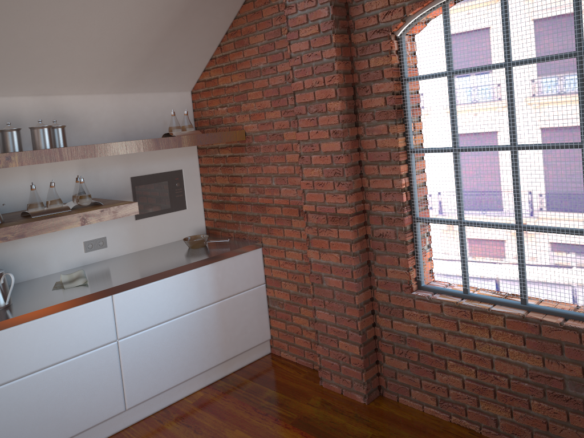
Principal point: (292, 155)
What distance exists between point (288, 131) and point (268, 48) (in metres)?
0.59

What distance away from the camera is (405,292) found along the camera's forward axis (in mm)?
2886

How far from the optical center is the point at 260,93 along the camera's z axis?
3.58 meters

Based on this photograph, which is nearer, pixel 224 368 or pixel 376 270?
pixel 376 270

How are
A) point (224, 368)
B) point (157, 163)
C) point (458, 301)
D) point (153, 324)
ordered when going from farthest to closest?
point (157, 163)
point (224, 368)
point (153, 324)
point (458, 301)

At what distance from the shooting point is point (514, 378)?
2492mm

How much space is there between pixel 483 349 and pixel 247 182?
197 centimetres

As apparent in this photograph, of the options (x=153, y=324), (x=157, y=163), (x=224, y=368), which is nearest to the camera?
(x=153, y=324)

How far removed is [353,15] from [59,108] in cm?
209

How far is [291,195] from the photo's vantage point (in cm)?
347

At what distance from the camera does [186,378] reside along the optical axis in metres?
3.29

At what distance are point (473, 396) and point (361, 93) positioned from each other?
1759mm

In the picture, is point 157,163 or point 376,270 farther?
point 157,163

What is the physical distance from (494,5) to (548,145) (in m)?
3.90

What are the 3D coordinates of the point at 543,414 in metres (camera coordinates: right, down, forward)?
(1.21, 1.24, 2.41)

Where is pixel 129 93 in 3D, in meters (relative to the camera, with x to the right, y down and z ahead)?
(-1.24, -0.47, 3.81)

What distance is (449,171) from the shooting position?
6.16m

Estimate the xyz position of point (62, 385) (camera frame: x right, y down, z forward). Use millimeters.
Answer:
(-1255, 1254, 2744)

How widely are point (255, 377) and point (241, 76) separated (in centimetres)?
214

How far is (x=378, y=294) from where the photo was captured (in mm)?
3031

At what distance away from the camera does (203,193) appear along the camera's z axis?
4266 millimetres

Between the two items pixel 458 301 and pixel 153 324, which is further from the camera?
pixel 153 324

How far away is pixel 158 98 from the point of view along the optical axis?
157 inches
